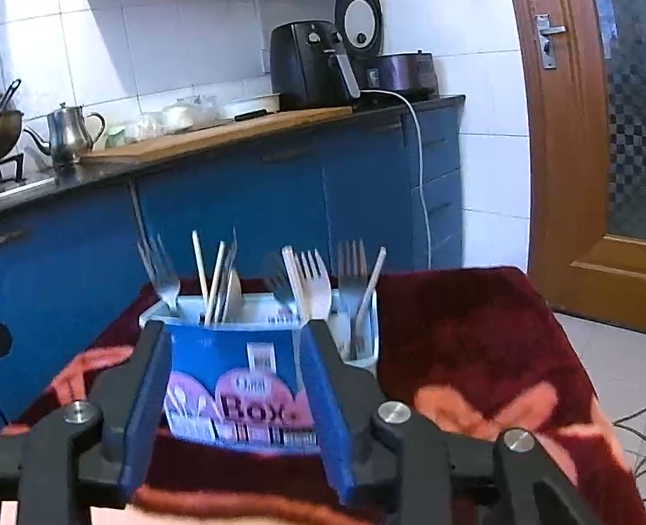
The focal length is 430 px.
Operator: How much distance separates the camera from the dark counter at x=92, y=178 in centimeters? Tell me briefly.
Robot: 62.7 centimetres from the camera.
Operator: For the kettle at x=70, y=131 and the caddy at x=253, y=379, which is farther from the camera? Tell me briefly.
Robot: I think the kettle.
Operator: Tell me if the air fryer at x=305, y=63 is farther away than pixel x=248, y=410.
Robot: Yes
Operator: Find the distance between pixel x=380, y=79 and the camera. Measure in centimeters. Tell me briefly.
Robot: It's roughly 140.1 centimetres from the lens.
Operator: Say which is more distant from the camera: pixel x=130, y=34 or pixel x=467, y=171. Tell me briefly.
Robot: Pixel x=467, y=171 is farther.
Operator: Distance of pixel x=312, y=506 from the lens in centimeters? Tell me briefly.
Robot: Estimated at 28.1 centimetres.
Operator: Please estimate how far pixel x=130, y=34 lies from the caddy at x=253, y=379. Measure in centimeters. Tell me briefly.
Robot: Approximately 119.9 centimetres.
